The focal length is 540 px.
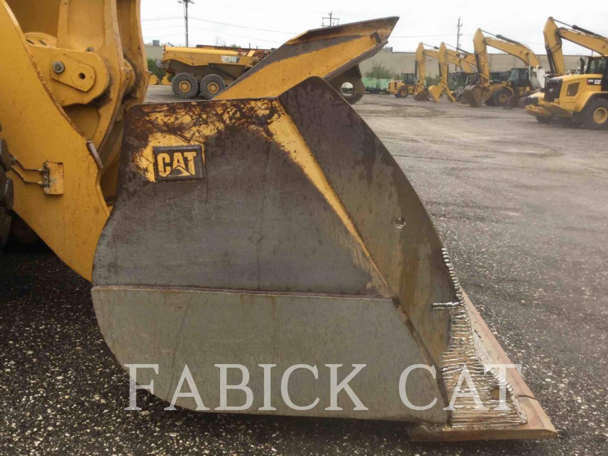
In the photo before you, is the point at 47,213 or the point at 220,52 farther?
the point at 220,52

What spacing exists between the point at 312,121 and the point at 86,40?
107 cm

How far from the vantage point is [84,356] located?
215 cm

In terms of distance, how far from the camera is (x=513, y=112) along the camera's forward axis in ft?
77.0

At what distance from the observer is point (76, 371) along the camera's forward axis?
6.71ft

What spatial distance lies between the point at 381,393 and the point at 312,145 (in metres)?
0.78

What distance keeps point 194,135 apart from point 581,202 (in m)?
5.58

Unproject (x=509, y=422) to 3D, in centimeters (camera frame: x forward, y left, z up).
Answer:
(166, -64, -61)

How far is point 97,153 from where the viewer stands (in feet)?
6.60

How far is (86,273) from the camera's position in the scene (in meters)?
1.98

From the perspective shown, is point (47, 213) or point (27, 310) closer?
point (47, 213)

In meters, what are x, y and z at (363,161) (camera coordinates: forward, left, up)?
(1.58, -0.17, 0.20)

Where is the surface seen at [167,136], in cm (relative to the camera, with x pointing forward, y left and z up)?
(158, 40, 27)

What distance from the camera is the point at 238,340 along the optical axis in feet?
5.41

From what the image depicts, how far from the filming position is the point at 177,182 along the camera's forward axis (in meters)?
1.60

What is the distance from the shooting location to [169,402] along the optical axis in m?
1.75

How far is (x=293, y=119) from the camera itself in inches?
61.8

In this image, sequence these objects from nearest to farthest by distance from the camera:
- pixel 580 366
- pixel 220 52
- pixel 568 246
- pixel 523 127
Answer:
pixel 580 366 → pixel 568 246 → pixel 523 127 → pixel 220 52

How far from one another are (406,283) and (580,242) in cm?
335

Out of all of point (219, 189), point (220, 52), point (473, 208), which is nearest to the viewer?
point (219, 189)

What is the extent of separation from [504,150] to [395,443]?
9929 mm

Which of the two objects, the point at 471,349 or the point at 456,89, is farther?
the point at 456,89

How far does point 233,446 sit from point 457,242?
2.95 meters
